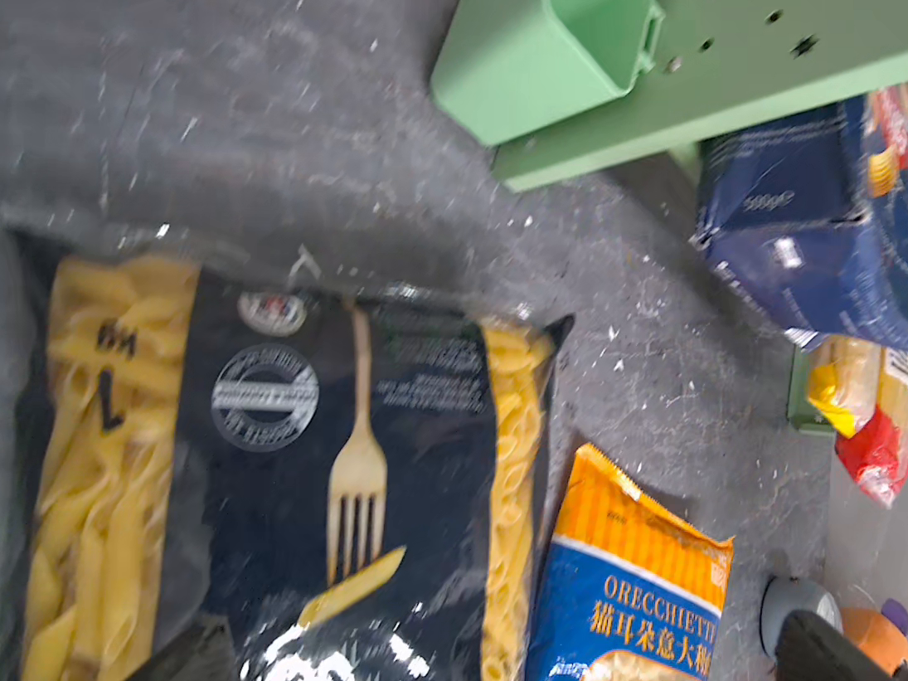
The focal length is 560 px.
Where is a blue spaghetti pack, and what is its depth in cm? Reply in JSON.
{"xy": [638, 574], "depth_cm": 37.0}
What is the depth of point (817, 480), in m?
0.713
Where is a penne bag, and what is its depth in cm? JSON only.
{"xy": [285, 456], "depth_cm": 17.7}
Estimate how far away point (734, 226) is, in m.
0.240
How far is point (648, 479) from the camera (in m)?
0.450
